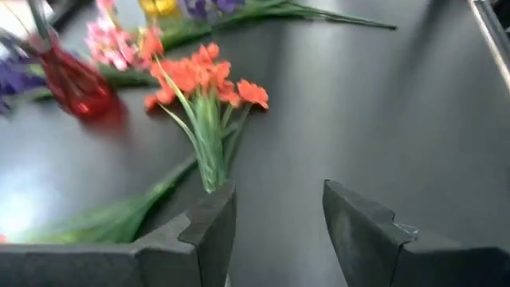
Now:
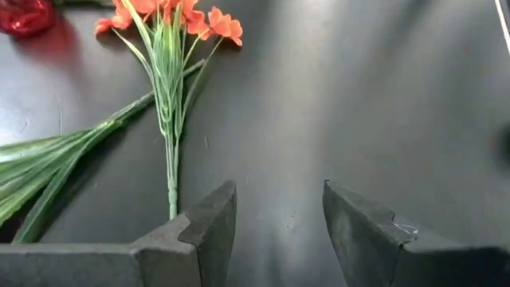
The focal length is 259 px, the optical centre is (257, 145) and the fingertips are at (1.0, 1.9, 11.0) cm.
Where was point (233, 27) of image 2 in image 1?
[260, 94]
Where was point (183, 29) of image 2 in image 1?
[217, 99]
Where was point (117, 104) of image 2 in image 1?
[166, 169]
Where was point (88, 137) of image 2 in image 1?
[147, 200]
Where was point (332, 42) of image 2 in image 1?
[343, 92]
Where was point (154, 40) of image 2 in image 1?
[197, 113]
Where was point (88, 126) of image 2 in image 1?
[143, 190]
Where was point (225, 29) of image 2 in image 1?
[253, 96]
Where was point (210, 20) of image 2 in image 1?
[240, 90]
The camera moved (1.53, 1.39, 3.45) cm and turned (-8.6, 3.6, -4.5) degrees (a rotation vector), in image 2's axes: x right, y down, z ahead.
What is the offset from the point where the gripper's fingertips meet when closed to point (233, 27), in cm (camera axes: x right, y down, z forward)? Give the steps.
Same point in image 1: (260, 94)
Lens distortion: small
Corrected for the turn = (260, 94) rotated by (8.6, -3.6, 4.5) degrees = (249, 52)
Parallax in y = 52 - 27 = 25 px
Pixels from centre = 52 - 145 = -93 px
Depth = (focal length · move down - pixels from centre · move ahead) / parallax = (259 · 1.39 - (-93) · 3.45) / 25 = (360.01 - (-320.85)) / 25 = 680.86 / 25 = 27.2 cm
Right of the camera = (x - centre x) · depth / focal length = (233 - 257) · 27.2 / 259 = -2.5 cm
Down from the camera = (y - centre y) · depth / focal length = (27 - 145) · 27.2 / 259 = -12.4 cm
Offset = (right, down, depth) - fingertips = (-2.5, -12.4, 27.2) - (1.0, 1.9, 11.0) = (-3.5, -14.3, 16.2) cm
Between the fingers? no
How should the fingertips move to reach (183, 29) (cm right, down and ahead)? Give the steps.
Same point in image 1: (217, 99)
Lens distortion: small
Corrected for the turn = (217, 99) rotated by (8.6, -3.6, 4.5) degrees = (204, 53)
Parallax in y = 53 - 29 = 24 px
Pixels from centre = 53 - 145 = -92 px
Depth = (focal length · move down - pixels from centre · move ahead) / parallax = (259 · 1.39 - (-92) · 3.45) / 24 = (360.01 - (-317.4)) / 24 = 677.41 / 24 = 28.2 cm
Right of the camera ≈ -8.1 cm
Down from the camera ≈ -12.8 cm
Offset = (right, down, depth) - fingertips = (-8.1, -12.8, 28.2) - (1.0, 1.9, 11.0) = (-9.1, -14.7, 17.2) cm
Between the fingers? no
